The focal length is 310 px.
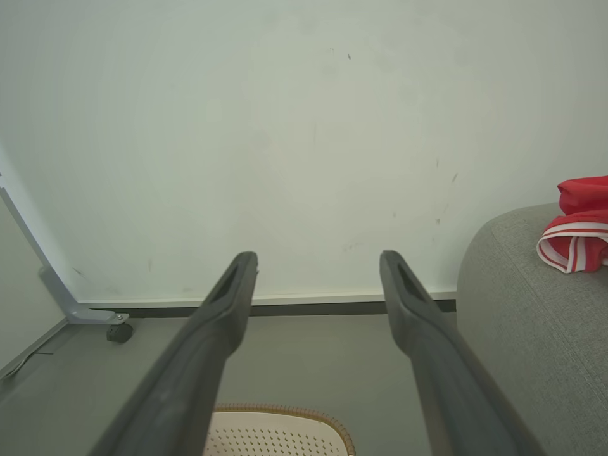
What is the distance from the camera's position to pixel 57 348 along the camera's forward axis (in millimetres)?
917

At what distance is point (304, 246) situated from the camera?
743 mm

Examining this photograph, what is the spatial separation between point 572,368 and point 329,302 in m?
0.574

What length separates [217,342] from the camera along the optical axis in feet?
0.265

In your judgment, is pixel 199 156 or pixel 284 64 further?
pixel 199 156

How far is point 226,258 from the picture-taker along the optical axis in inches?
31.74

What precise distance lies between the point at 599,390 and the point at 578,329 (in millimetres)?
60

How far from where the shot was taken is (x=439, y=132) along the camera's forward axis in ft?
1.877

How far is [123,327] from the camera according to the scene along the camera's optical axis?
0.877 m

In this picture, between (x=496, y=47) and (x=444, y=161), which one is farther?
(x=444, y=161)

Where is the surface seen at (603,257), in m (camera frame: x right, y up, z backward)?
(0.310, -0.029, -0.282)

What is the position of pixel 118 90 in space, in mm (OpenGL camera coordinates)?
(-386, 287, -680)

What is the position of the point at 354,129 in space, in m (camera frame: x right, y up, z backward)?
(0.100, 0.192, -0.606)

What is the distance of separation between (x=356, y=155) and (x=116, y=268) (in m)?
0.755

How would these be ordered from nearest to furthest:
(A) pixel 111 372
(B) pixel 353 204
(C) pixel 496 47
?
1. (C) pixel 496 47
2. (B) pixel 353 204
3. (A) pixel 111 372

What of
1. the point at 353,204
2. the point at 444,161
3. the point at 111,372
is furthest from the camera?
the point at 111,372

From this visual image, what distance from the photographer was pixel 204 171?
718 millimetres

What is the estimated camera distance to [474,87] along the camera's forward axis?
20.83 inches

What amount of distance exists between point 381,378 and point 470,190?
0.436 meters

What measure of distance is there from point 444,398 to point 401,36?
60.6cm

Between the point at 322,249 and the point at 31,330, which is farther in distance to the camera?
the point at 31,330

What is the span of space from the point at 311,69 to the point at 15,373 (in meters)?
1.098

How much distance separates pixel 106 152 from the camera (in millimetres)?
753
